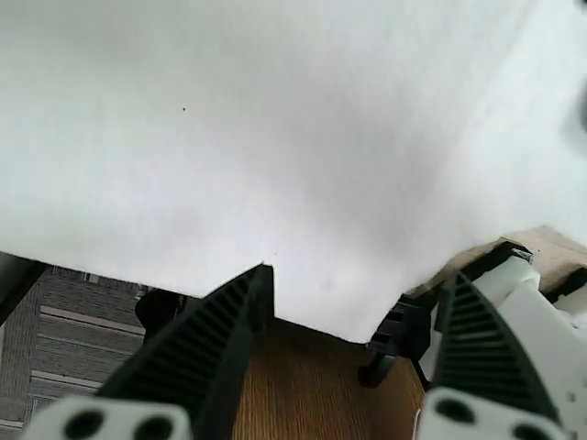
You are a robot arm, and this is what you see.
What's the distance to the spot at (x=368, y=214) from the camera position (m)?
0.204
What's the distance to the spot at (x=196, y=32) from the camera position (m)?
0.161
What's the distance to the spot at (x=479, y=316) from the camera position (m)?
0.102
What's the distance to the spot at (x=294, y=203) from the camera position (m)?
0.198
What's the distance to the spot at (x=65, y=221) from the camera position (m)?
0.191
